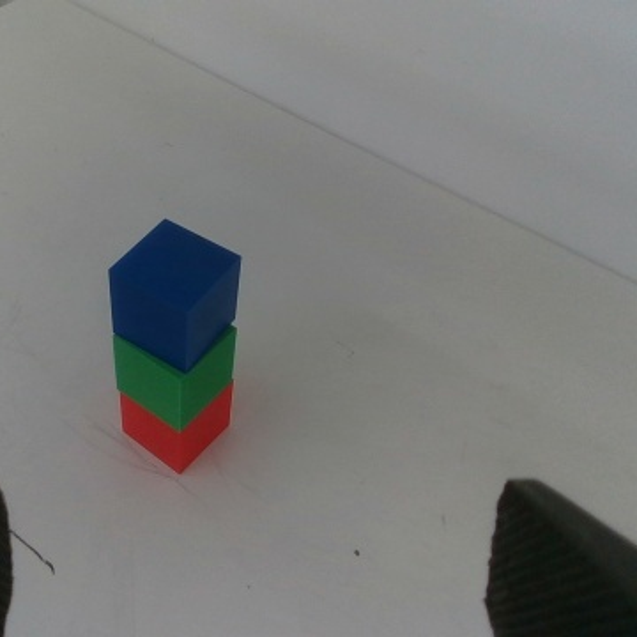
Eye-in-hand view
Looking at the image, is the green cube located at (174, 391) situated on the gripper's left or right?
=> Left.
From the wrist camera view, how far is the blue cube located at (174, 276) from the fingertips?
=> Around 30 centimetres.
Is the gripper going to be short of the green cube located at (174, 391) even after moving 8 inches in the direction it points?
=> Yes.
